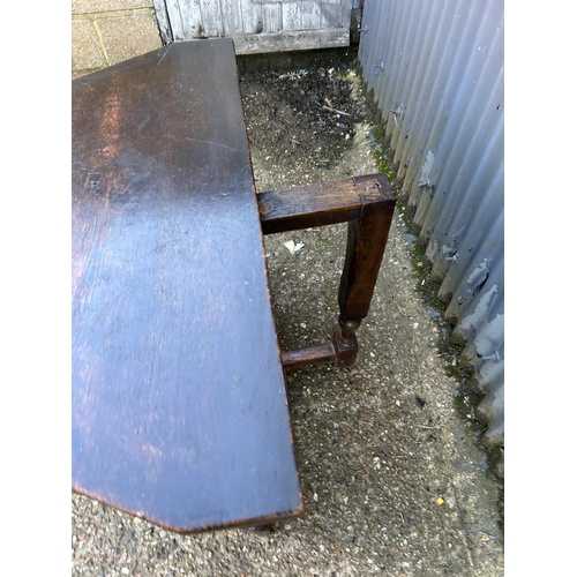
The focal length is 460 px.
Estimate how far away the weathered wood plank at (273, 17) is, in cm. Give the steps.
Edges: (271, 2), (272, 33)
Physical span ≈ 20.9 cm
Span in pixels = √((272 - 271)² + (33 - 2)²) = 31 px
Distance = focal length · physical span / span in pixels = 460 · 20.9 / 31 = 310.1 cm
